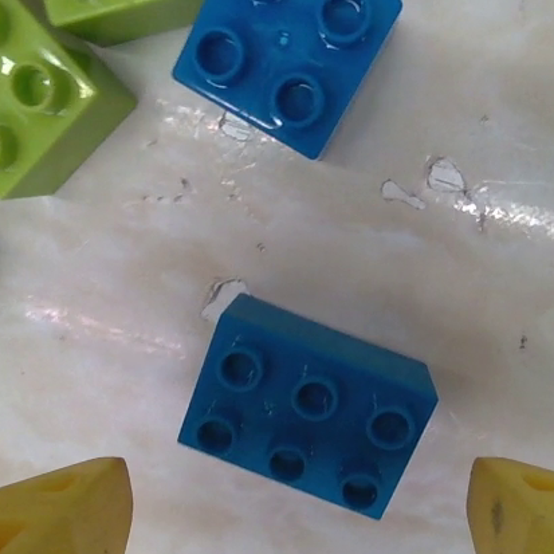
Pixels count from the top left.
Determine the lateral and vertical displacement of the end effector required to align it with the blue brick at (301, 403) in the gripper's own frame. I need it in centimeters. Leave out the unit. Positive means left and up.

0.0, 0.5

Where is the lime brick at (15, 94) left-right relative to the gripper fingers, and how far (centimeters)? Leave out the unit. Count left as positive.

5.3

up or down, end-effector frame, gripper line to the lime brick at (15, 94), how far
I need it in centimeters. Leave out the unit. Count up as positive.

6.2

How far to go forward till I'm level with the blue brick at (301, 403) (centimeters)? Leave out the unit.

1.6

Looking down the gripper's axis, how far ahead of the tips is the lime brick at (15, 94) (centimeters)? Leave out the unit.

3.4

